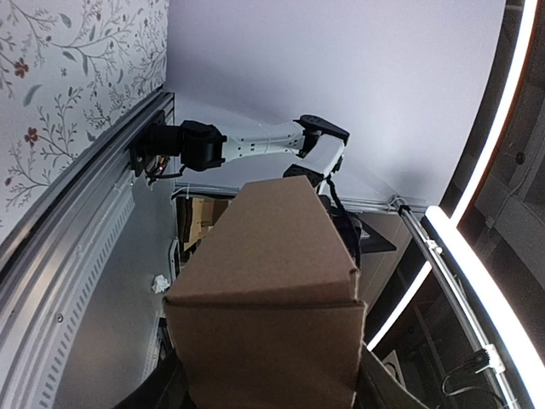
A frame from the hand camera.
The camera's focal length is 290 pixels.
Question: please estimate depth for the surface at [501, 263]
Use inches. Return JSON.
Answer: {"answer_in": 69.6}

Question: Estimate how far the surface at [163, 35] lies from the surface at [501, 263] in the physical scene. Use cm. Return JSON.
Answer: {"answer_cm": 257.5}

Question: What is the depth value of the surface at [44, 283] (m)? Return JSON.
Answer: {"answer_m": 0.223}

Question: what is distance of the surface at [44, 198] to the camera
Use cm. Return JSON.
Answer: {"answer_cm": 22.9}

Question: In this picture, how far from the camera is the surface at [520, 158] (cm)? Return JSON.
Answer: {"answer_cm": 168.8}

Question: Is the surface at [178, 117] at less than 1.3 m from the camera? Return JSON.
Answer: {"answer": true}

